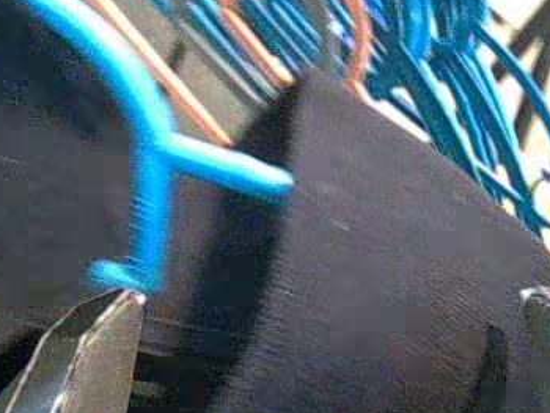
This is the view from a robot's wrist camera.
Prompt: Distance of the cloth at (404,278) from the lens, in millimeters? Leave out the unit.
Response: 114

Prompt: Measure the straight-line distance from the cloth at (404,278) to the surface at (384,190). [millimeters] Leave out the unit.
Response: 17

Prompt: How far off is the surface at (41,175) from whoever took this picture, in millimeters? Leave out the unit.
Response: 104

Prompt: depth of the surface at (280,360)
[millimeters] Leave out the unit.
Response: 100

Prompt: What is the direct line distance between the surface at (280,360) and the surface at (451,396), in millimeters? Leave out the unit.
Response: 39

